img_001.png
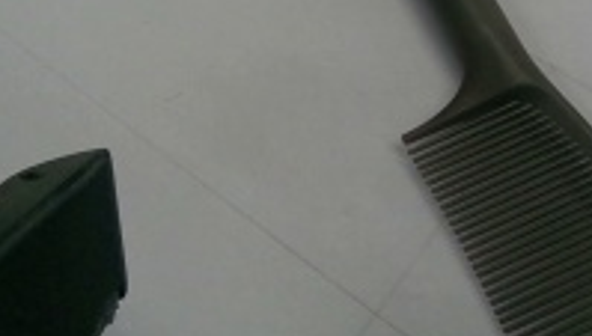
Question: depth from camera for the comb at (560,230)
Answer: 17.4 cm

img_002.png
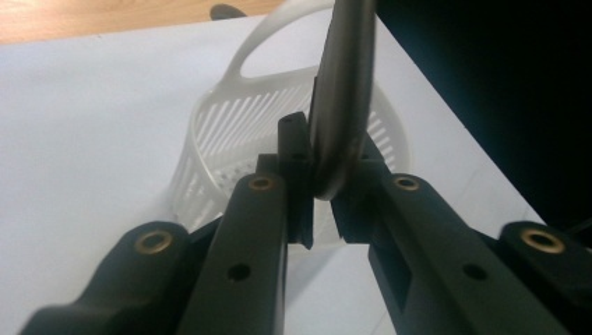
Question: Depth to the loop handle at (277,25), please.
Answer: 11.8 cm

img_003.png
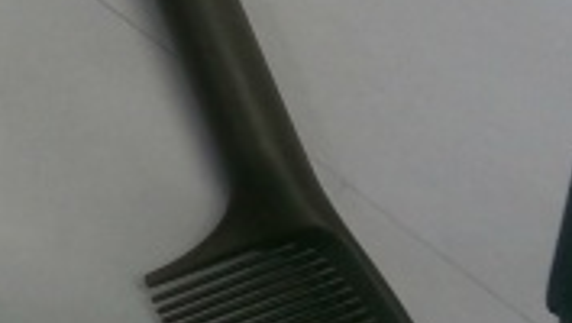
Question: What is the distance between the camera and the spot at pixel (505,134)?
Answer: 18.6 cm

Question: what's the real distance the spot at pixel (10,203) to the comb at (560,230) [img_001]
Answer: 14.2 cm

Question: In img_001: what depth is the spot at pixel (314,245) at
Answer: 19.1 cm

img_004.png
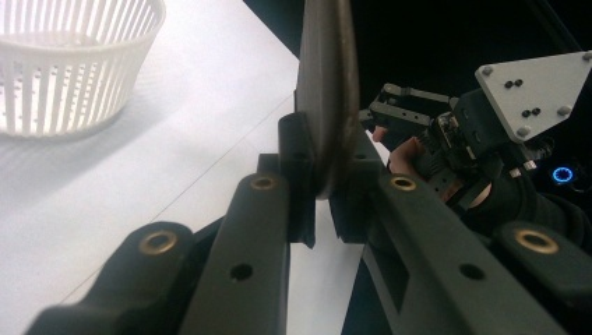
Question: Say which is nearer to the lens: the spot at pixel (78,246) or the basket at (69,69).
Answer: the basket at (69,69)

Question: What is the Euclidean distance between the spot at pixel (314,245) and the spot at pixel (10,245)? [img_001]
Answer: 12.5 cm

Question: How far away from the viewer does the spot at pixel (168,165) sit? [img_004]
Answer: 26.8 cm

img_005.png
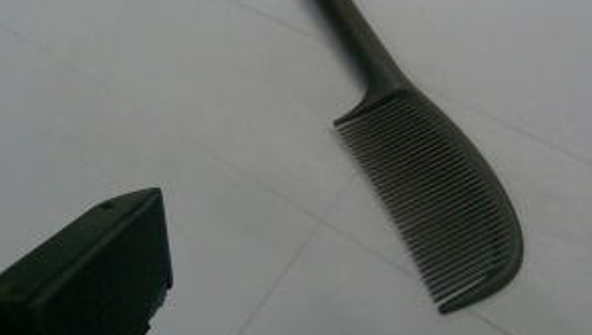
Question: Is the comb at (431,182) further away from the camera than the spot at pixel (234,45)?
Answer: no

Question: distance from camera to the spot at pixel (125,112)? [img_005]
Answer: 25.9 cm

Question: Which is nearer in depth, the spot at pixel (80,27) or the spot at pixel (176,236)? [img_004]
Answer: the spot at pixel (176,236)

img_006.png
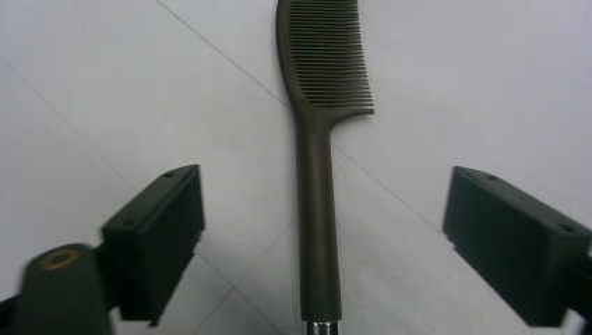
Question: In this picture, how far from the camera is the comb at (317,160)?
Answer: 15.8 cm

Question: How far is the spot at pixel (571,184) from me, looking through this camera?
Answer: 16.6 cm

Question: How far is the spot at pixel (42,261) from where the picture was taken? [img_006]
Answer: 6.1 cm

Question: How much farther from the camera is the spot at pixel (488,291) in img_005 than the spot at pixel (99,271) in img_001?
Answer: 8.7 cm

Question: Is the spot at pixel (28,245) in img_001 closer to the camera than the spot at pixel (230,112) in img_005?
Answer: yes

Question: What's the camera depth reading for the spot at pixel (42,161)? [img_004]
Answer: 20.9 cm

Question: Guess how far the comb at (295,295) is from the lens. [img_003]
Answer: 16.4 cm

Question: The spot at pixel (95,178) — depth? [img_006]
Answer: 16.9 cm

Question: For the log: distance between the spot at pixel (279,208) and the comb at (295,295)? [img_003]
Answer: 2.0 cm

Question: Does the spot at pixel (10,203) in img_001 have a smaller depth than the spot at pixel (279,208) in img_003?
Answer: yes

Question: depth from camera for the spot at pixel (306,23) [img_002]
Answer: 36.3 cm

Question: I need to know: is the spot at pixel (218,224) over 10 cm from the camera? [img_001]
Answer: yes

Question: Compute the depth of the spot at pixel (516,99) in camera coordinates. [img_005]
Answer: 21.9 cm

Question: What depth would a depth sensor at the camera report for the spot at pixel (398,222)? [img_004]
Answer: 6.8 cm

